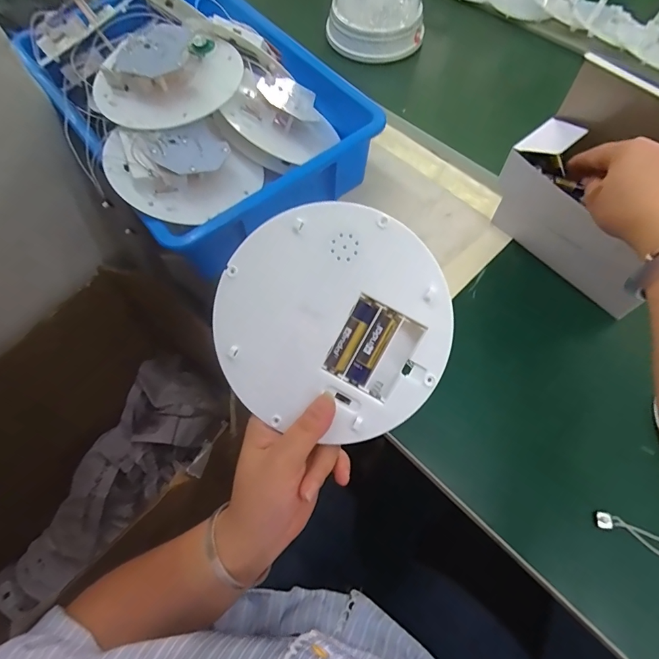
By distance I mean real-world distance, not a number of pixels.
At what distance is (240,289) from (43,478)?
65.1cm

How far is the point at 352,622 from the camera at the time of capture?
0.363 m

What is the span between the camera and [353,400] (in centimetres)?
26.0

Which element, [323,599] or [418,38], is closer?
[323,599]

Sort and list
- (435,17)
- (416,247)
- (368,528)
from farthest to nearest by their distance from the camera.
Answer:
(435,17) → (368,528) → (416,247)

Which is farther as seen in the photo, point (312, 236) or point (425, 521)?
point (425, 521)

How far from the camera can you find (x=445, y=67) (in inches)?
24.08

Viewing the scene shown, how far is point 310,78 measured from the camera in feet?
1.504

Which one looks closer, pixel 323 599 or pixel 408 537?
pixel 323 599

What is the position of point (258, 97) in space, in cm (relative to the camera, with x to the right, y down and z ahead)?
(-7.2, -23.5, 40.8)

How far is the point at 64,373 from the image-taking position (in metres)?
0.607

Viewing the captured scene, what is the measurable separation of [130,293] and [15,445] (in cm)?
28.3

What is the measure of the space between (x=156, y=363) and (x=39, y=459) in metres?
0.275

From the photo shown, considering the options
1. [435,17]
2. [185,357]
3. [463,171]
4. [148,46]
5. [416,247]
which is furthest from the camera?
[185,357]

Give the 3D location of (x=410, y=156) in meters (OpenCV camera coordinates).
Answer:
(0.105, -0.224, 0.520)

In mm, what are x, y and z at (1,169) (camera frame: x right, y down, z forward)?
(-424, -207, 519)

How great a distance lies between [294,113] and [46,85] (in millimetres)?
283

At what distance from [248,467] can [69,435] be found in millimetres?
568

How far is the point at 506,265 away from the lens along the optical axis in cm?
45.2

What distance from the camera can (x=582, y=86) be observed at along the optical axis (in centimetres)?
36.5

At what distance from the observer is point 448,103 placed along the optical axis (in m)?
0.586

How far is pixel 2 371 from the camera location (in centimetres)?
56.1

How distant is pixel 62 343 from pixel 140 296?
128 mm
